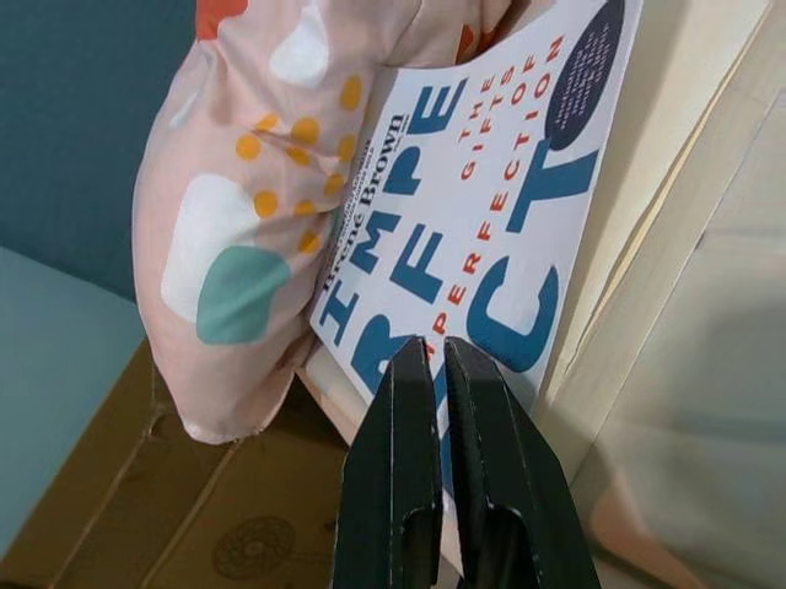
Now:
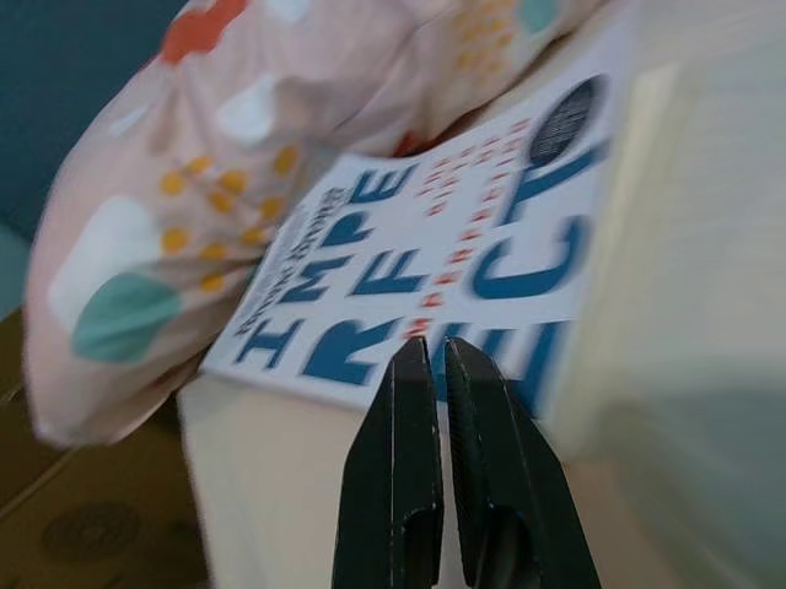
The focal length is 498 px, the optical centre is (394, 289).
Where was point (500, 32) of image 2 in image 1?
out of view
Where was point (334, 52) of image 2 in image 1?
out of view
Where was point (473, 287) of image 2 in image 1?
moved
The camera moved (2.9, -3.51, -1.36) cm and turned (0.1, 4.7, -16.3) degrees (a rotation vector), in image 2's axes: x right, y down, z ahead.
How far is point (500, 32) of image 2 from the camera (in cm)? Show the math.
Same point in image 1: out of view, so can't triangulate
Estimated depth ≈ 26.5 cm
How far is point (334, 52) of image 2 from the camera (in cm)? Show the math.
Same point in image 1: out of view, so can't triangulate
Estimated depth ≈ 25.7 cm
